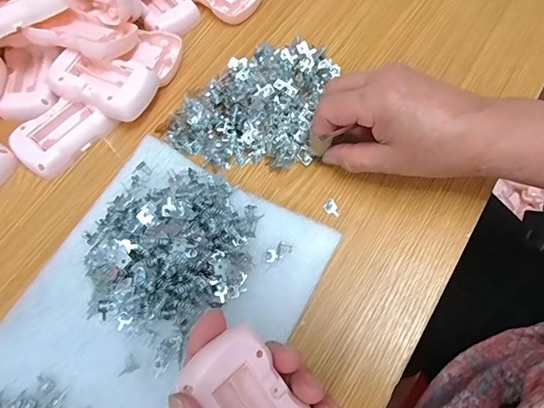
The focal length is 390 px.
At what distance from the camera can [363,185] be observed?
0.326 metres

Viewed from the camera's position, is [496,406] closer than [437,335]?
Yes

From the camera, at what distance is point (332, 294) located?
0.294 m

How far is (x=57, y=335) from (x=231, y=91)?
0.235m

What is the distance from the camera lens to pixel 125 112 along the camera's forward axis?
331mm

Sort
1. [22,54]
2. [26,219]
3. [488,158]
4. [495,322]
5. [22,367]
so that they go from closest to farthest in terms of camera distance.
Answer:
1. [488,158]
2. [22,367]
3. [26,219]
4. [22,54]
5. [495,322]

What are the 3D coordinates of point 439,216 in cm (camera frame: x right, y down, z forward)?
(13.8, 1.0, 31.4)

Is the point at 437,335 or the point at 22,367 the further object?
the point at 437,335

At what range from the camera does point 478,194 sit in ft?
1.040

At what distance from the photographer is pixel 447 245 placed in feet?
0.993

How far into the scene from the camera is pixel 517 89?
1.194ft

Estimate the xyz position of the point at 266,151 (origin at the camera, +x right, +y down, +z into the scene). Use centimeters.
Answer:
(-0.4, -4.5, 33.6)

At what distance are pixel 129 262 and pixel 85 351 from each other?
72 mm

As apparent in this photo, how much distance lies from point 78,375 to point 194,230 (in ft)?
0.421

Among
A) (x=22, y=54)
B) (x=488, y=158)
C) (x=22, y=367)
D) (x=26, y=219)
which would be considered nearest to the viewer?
(x=488, y=158)

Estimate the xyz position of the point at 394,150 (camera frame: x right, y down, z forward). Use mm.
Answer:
(86, -38, 269)

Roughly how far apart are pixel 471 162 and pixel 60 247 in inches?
12.35

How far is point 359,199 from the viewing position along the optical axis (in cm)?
32.1

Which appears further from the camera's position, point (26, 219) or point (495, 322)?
point (495, 322)

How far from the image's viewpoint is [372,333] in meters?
0.284

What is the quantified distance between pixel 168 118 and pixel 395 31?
0.794 ft

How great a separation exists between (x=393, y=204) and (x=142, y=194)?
0.203 m

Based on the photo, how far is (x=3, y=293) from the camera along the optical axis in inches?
12.49
